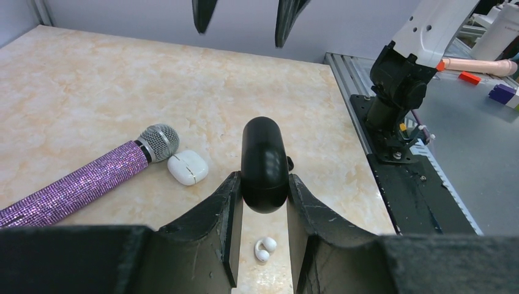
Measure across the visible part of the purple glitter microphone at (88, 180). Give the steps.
Physical span ≈ 3.9 cm
Edges: (81, 168), (98, 197)
Span in pixels = √((98 − 81)² + (197 − 168)²) = 34 px
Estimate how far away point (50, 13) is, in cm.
64.9
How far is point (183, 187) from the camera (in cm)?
35.3
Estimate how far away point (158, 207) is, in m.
0.327
